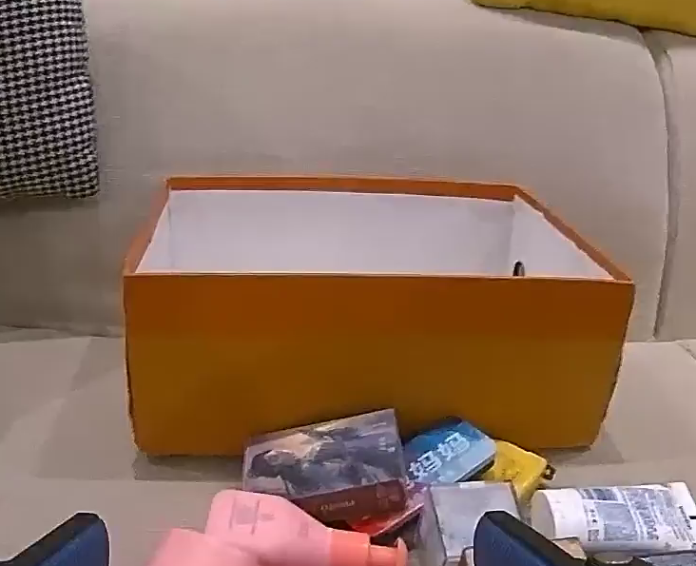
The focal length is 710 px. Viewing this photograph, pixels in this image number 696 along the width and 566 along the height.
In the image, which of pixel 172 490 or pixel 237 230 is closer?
pixel 172 490

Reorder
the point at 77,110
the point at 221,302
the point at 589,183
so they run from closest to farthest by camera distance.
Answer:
the point at 221,302 < the point at 77,110 < the point at 589,183

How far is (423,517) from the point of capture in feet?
1.158

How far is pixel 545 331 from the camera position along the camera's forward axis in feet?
1.285

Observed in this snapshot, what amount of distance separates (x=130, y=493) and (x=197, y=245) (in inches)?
8.23

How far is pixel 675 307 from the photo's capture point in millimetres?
630

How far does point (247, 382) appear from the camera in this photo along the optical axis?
15.17 inches

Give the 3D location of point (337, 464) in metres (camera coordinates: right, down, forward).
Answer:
(-0.005, 0.096, 0.364)

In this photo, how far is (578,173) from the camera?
0.590m

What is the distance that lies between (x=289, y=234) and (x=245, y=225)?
34mm

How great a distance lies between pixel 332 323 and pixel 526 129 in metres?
0.303

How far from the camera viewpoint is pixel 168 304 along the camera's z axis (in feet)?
1.185

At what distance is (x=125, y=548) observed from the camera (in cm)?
34.6

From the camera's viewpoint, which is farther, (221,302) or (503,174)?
(503,174)

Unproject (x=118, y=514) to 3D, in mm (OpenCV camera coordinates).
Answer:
(-130, 130, 368)

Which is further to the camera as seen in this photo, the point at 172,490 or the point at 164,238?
the point at 164,238

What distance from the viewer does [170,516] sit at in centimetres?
37.1

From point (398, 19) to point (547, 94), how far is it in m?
0.142

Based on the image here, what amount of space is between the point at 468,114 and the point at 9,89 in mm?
359

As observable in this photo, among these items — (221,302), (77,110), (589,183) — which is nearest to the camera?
(221,302)

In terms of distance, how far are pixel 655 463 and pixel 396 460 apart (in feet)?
0.688

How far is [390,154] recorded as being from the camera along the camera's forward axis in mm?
561

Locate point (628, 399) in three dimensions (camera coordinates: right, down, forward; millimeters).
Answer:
(220, 86, 515)
